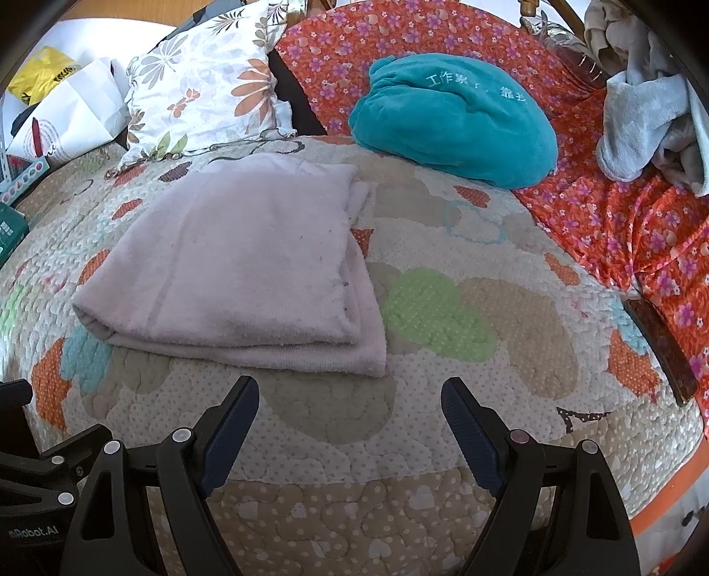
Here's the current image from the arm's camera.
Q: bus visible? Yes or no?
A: no
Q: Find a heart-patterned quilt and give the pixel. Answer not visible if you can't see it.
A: column 487, row 336
